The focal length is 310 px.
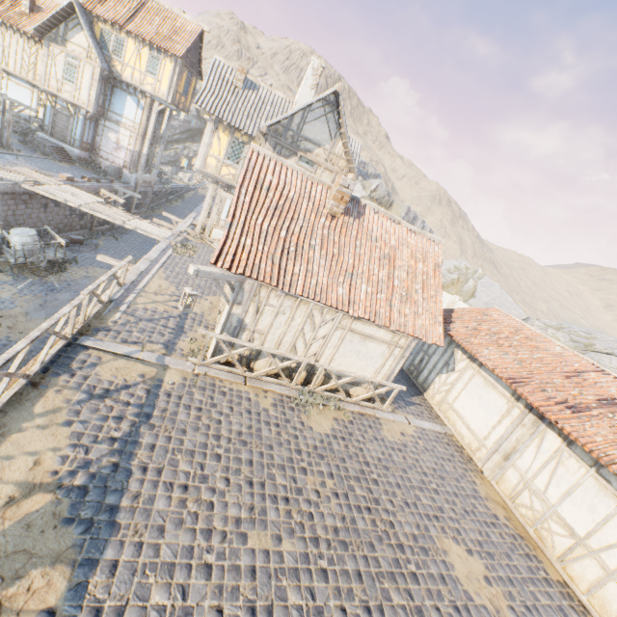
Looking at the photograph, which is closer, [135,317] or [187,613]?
[187,613]

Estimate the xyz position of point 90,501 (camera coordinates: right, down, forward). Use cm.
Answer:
(-337, 298, 476)

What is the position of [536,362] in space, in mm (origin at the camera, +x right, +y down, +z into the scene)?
(7795, 1862, 10547)

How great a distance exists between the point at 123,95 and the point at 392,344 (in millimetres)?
27545

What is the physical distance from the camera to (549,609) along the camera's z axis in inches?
259

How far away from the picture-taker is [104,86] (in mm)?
22719

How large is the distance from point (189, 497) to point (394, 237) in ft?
31.4

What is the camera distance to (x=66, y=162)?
2288 centimetres

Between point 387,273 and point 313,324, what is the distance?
3107mm

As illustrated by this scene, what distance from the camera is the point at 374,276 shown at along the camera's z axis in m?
9.95

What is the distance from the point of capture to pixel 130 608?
393 centimetres

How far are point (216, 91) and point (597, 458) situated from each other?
2216 centimetres

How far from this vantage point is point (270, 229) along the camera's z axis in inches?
346

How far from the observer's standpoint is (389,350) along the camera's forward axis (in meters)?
10.1

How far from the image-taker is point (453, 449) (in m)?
10.6

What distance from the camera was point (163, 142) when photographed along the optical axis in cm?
2678

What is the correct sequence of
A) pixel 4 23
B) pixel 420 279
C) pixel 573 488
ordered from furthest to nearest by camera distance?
1. pixel 4 23
2. pixel 420 279
3. pixel 573 488

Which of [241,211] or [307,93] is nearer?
[241,211]

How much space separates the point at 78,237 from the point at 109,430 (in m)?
18.5

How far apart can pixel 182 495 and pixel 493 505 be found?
860 centimetres

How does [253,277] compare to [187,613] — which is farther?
[253,277]

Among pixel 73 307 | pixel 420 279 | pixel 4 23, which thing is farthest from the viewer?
pixel 4 23

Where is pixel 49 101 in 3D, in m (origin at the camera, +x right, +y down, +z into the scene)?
(-18.77, -15.00, 22.38)
